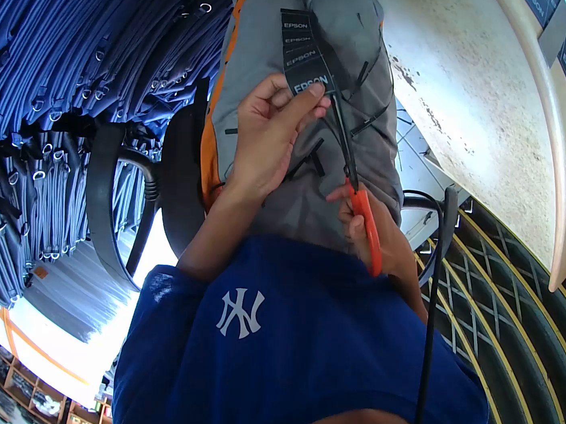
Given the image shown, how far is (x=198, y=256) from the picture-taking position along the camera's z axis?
28.6cm

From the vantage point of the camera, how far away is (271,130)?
0.685ft

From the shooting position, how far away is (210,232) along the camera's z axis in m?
0.270

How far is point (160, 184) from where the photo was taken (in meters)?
0.450

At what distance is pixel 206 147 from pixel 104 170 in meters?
0.158

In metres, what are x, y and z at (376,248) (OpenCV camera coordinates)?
(0.090, 0.035, 0.224)

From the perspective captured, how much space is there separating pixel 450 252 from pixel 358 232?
104.2cm

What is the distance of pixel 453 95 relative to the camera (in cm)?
32.7

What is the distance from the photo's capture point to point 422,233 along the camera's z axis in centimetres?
109.3

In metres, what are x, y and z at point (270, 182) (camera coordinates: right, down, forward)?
(-0.012, -0.029, 0.243)

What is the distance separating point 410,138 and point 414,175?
167mm

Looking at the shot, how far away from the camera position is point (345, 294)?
0.860 ft

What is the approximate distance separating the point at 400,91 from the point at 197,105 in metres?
0.527

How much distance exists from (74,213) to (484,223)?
5.130ft

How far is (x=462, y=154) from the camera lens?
491mm

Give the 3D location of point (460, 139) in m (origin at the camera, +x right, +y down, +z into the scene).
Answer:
(0.409, -0.168, 0.445)

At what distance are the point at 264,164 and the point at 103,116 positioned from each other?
46.3cm

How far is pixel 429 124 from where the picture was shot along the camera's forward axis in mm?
575
